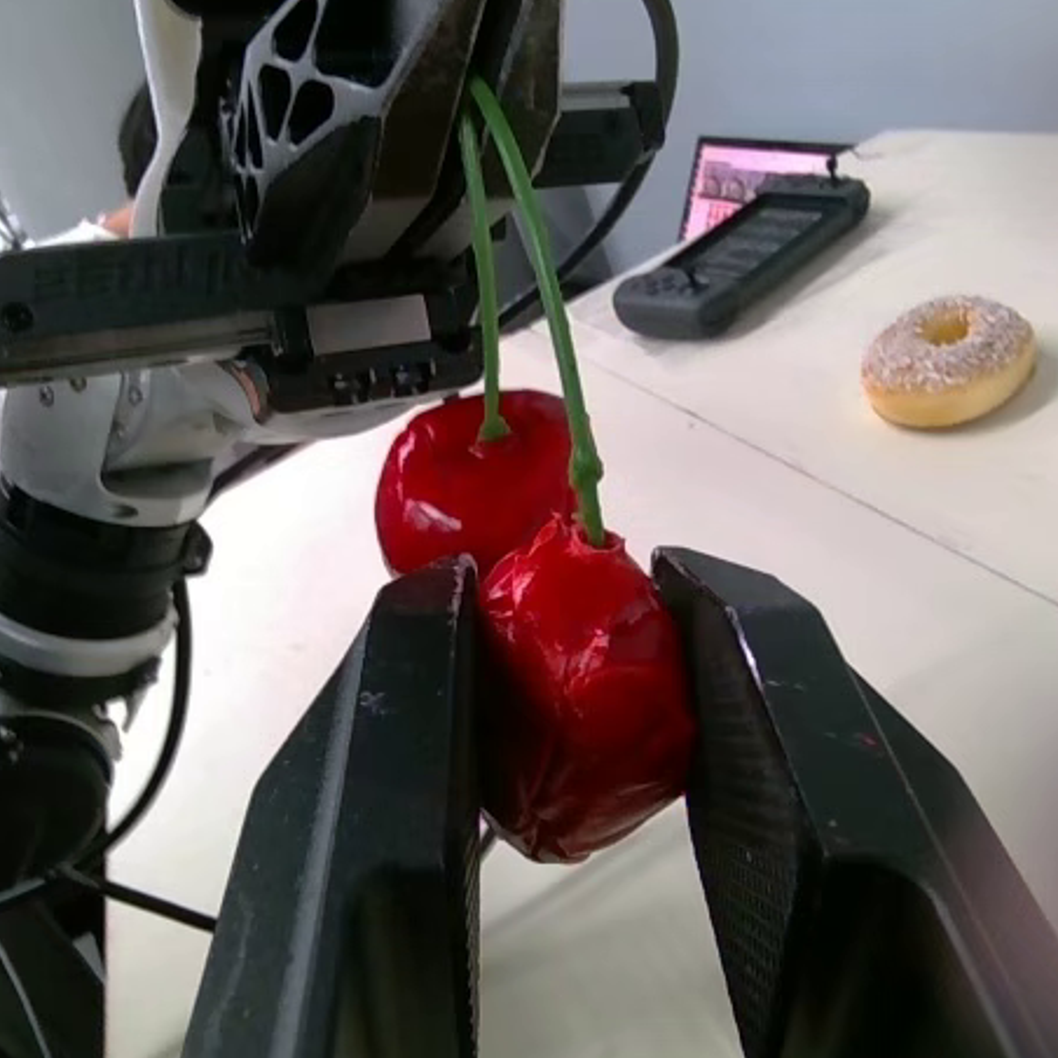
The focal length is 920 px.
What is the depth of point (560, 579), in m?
0.082
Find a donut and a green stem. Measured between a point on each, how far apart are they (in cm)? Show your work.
Donut: at (956, 356), depth ≈ 43.4 cm
Green stem: at (492, 427), depth ≈ 11.5 cm
Gap across the image ≈ 23.0 cm
Depth gap = 43.4 - 11.5 = 31.9 cm
Total distance = √(gap across the image² + depth gap²) = √(23.0² + 31.9²) = 39.3 cm
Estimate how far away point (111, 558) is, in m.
0.259
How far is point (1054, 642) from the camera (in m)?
0.324
